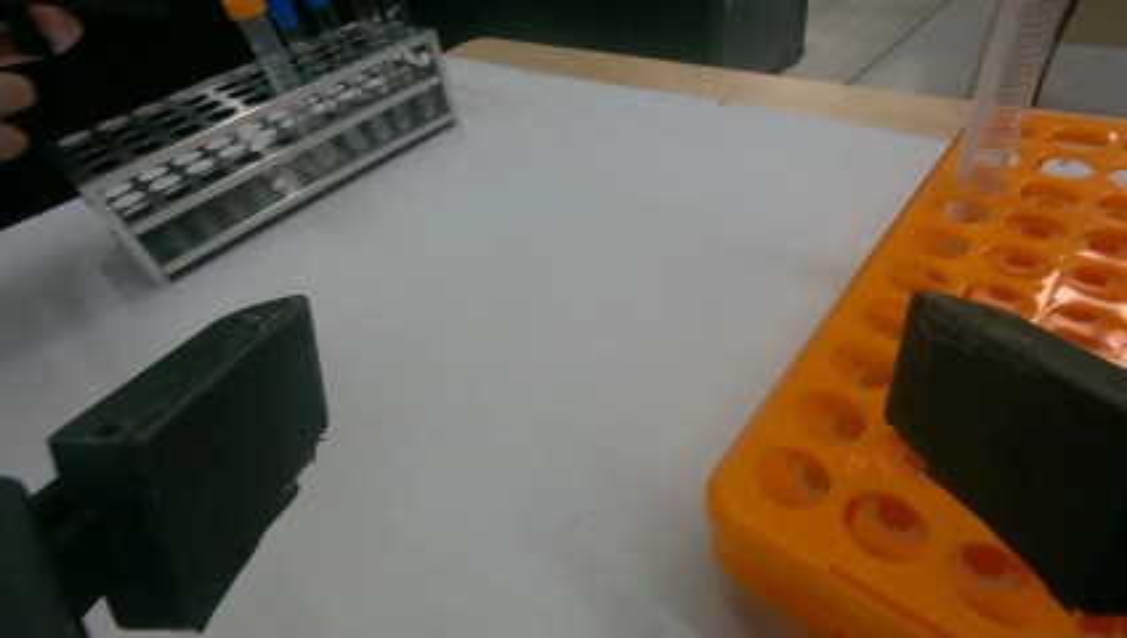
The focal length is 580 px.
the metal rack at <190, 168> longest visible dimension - 23.8 cm
